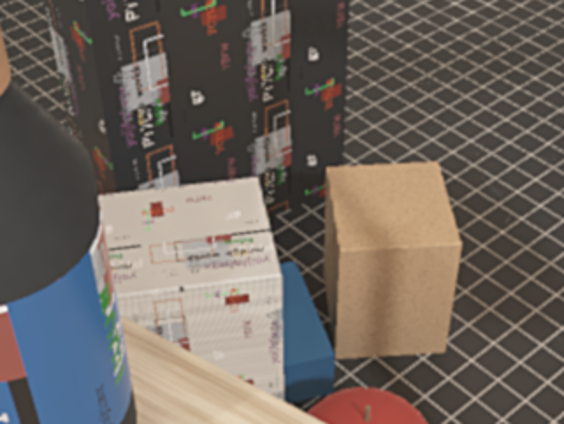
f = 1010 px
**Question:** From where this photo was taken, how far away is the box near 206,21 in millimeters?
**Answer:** About 589mm

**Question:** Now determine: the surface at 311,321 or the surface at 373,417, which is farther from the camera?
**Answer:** The surface at 311,321

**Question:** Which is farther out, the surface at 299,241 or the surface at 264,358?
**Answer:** The surface at 299,241

